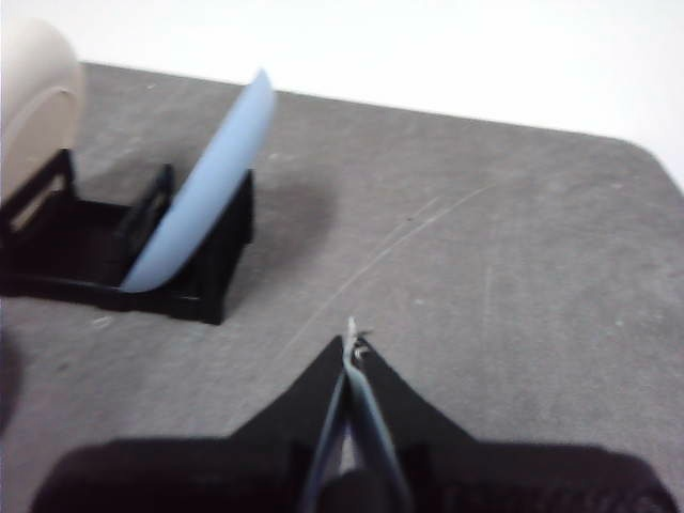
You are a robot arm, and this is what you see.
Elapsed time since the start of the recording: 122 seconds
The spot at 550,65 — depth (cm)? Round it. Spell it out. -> sixty-nine centimetres
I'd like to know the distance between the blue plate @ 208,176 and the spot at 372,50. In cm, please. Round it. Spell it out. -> fifty centimetres
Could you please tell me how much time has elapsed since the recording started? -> 122 seconds
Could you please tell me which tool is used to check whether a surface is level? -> A spirit level
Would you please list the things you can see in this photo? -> I can see a black rack, a light blue plate, a cream-coloured rounded object, a grey surface and a dark gripper.
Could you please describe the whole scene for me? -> A dark grey, scratched surface stands against a white background, with a black rack on the left holding a light blue plate upright. A rounded cream-coloured object is partly visible at the left edge. The dark fingers of a gripper reach in from the bottom of the view.
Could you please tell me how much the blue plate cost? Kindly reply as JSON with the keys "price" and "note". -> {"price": null, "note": "The photo does not show what the plate cost, so I can't tell."}
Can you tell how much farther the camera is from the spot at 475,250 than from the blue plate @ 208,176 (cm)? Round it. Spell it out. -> twenty-two centimetres
